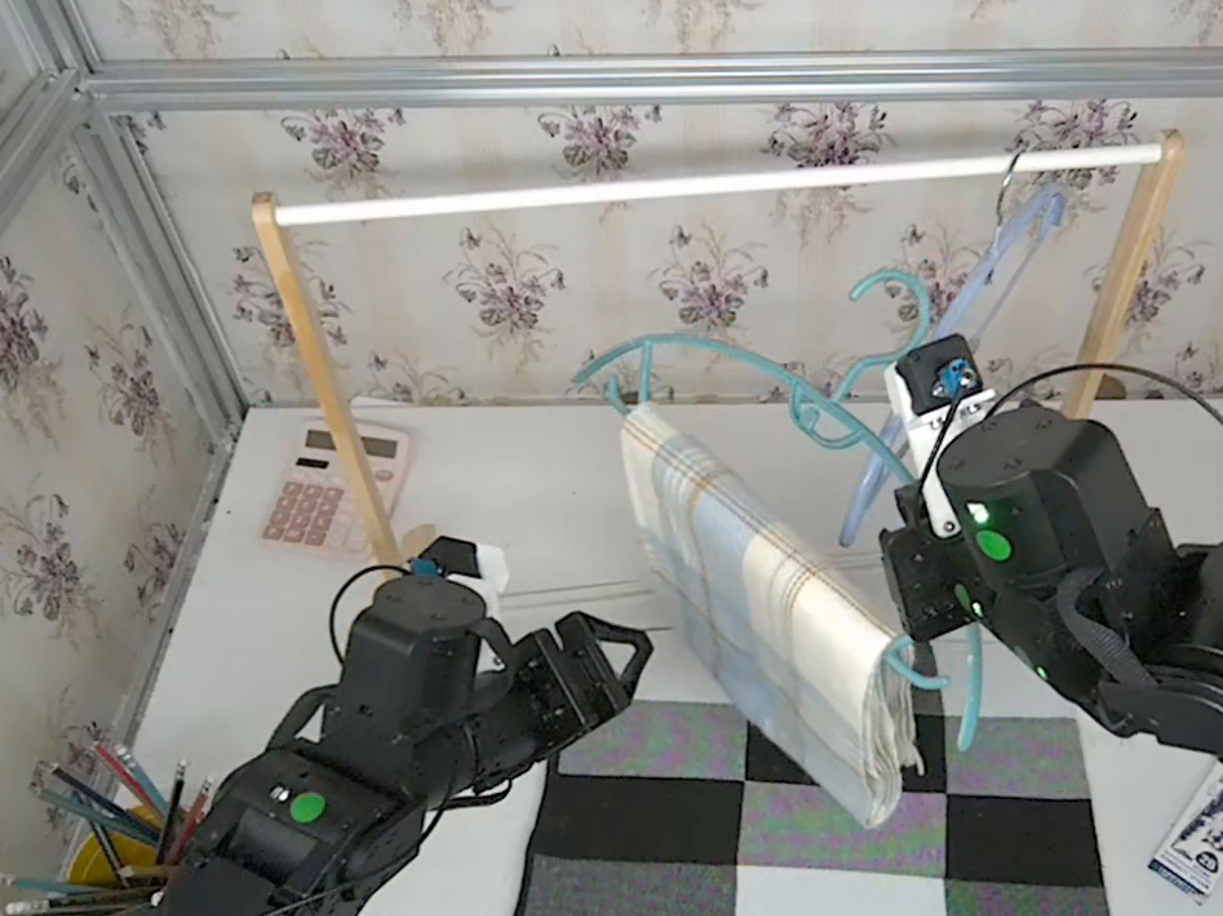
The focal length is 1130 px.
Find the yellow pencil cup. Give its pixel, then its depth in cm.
(108, 842), 80.2 cm
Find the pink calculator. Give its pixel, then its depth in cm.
(313, 507), 111.7 cm
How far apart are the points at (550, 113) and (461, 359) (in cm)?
30.8
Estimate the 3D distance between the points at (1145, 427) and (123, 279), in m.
1.068
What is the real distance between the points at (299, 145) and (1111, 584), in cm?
89.9
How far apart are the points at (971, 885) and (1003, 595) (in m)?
0.490
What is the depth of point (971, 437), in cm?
47.2
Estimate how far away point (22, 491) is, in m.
0.926
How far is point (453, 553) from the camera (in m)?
0.693
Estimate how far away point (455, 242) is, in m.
1.134
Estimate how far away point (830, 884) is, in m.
0.885
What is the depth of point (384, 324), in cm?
119.6
